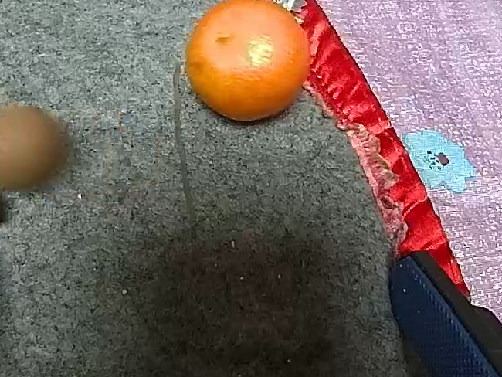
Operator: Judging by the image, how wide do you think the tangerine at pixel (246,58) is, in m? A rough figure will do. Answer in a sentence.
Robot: For the tangerine at pixel (246,58), the width is 0.03 m.
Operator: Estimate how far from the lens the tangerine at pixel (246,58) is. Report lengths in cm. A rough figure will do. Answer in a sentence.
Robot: Looking through the camera, the tangerine at pixel (246,58) is about 12 cm away.
